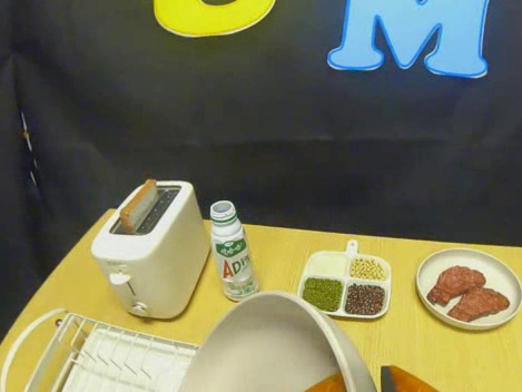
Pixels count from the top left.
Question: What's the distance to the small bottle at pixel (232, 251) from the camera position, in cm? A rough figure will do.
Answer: Roughly 54 centimetres from the viewpoint.

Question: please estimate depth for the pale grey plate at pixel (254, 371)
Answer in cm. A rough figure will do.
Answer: The pale grey plate at pixel (254, 371) sits about 22 centimetres away.

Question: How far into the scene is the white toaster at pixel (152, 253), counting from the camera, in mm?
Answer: Estimated at 508 millimetres.

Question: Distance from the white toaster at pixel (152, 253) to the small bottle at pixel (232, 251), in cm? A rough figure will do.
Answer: It's about 12 centimetres.

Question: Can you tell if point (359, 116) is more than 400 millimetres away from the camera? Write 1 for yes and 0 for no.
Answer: 1

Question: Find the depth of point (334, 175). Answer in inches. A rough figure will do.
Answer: 32 inches.

